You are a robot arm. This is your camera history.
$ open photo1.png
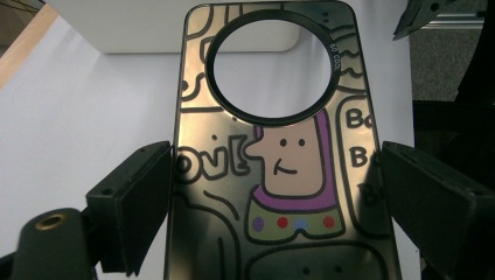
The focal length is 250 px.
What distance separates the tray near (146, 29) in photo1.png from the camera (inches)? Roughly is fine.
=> 11
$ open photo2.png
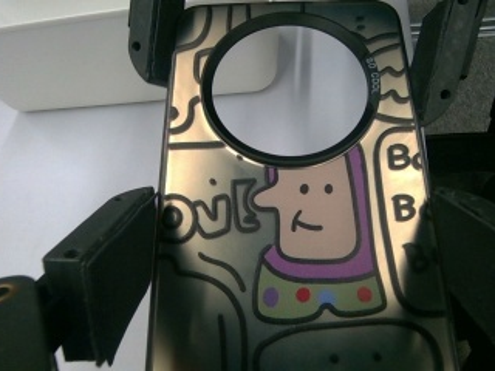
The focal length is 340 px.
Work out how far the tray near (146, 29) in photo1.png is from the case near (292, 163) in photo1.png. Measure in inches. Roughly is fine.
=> 10
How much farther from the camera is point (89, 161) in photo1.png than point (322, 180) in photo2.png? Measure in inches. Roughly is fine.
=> 7
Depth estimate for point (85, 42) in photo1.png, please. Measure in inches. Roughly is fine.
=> 14
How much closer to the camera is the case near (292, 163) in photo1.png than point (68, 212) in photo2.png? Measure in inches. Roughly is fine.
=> 7
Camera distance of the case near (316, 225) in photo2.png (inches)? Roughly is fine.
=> 3
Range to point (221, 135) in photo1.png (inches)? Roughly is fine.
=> 4
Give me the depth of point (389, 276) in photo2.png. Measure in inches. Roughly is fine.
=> 3
